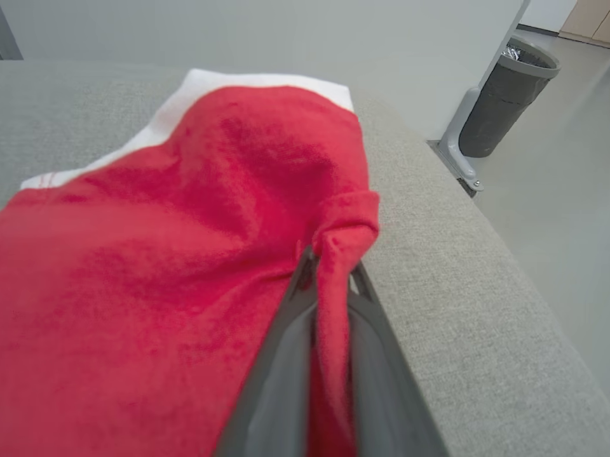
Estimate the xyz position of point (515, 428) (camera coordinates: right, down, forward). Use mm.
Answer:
(110, 104, 156)

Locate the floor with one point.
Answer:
[609,222]

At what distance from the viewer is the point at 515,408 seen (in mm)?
162

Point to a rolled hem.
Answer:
(350, 222)

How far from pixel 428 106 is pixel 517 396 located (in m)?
0.79

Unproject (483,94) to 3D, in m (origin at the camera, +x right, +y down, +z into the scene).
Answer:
(0.499, -0.373, 0.845)

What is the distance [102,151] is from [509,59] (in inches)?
37.66

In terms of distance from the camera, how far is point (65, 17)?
49.6cm

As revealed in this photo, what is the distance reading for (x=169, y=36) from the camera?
55.3 cm

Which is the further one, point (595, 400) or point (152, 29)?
point (152, 29)

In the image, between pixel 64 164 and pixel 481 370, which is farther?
pixel 64 164

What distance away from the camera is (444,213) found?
0.861 feet

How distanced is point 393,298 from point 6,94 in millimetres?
323

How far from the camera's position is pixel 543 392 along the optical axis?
0.17 m

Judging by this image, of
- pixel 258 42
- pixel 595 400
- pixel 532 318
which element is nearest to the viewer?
pixel 595 400

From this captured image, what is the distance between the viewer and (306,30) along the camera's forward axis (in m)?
0.60

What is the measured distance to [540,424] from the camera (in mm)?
158

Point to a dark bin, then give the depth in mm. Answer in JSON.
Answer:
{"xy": [505, 94], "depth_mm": 835}

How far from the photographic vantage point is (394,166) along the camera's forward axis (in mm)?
291

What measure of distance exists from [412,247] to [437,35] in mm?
664
